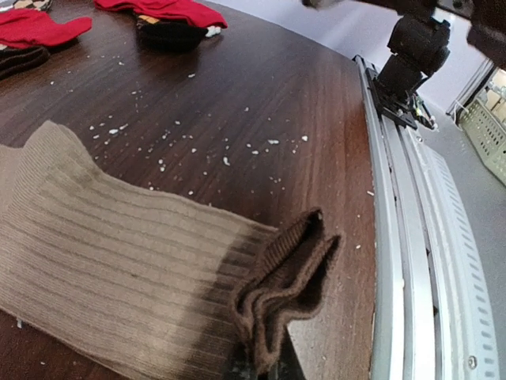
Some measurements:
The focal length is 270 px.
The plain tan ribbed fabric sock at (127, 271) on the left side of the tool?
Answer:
Yes.
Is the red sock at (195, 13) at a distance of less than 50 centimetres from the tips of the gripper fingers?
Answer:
Yes.
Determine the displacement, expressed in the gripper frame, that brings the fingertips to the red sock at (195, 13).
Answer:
The fingertips will meet the red sock at (195, 13) after a gripper-frame move of 8.9 centimetres to the left, 18.3 centimetres up and 28.7 centimetres forward.
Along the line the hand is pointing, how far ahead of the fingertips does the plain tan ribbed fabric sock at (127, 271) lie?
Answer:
The forward offset of the plain tan ribbed fabric sock at (127, 271) from the gripper's fingertips along the approach axis is 1.3 centimetres.
